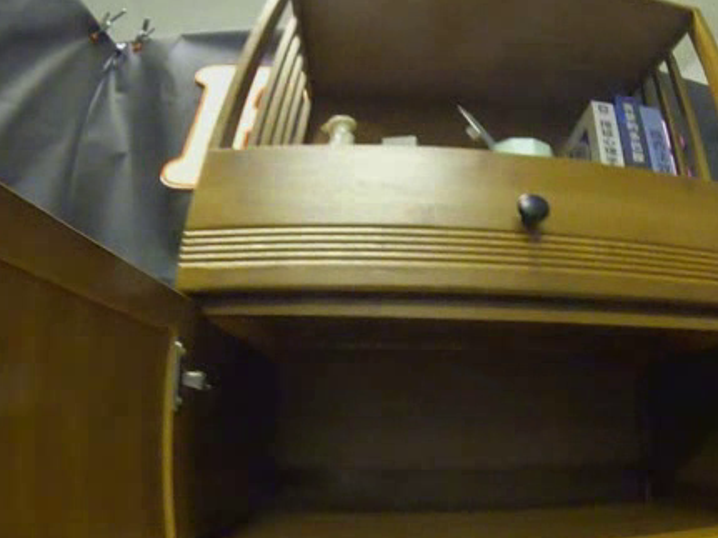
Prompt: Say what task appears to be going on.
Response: It seems to involve opening or closing the cabinet door, or using the space inside, but a single photo doesn't make clear which.

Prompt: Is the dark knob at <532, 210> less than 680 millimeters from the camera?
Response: yep

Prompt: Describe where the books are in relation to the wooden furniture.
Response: The books stand upright on the open shelf above the drawer, at its right end.

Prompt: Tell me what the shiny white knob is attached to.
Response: The knob is actually black rather than white, and it is attached to the front of the wooden drawer.

